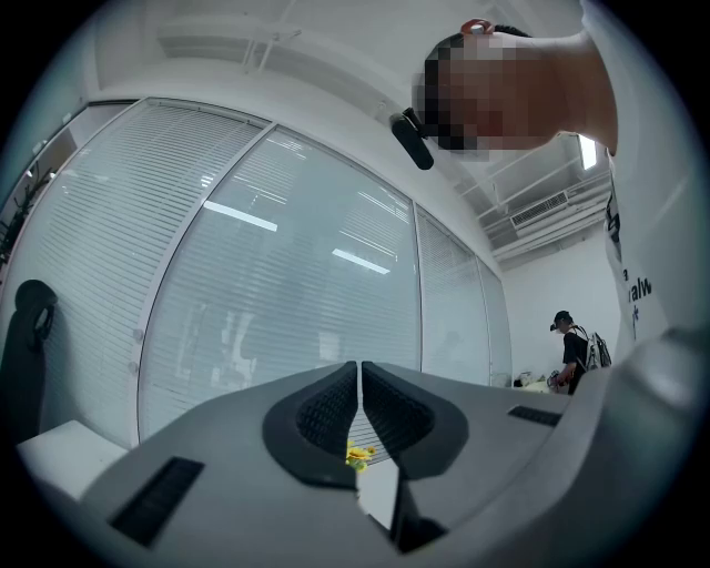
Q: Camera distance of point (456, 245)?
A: 1395 millimeters.
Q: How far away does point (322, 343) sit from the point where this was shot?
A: 546 millimeters.
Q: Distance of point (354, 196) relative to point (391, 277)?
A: 473 millimeters.
